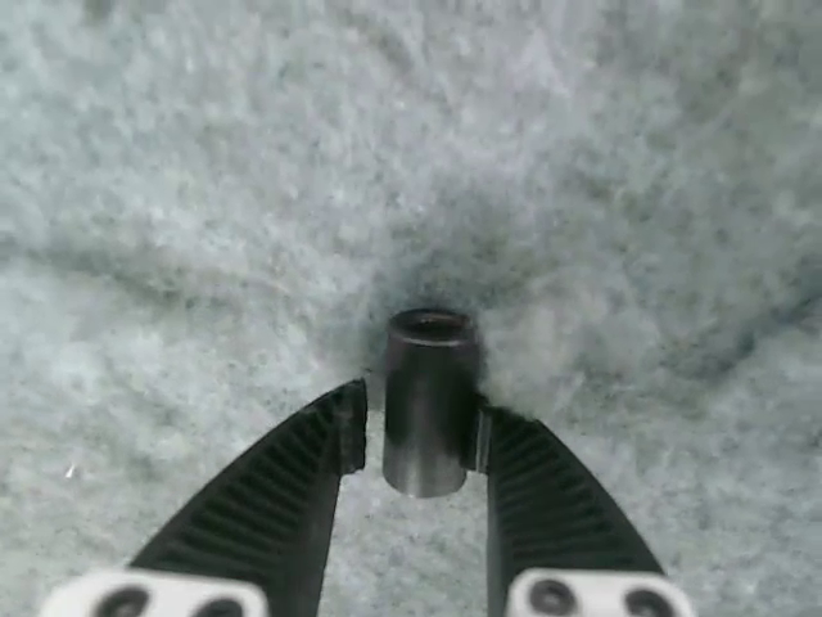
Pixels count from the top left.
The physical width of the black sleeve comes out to 2.2 cm.
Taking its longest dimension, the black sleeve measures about 3.8 cm.
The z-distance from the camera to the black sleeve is 11.2 cm.
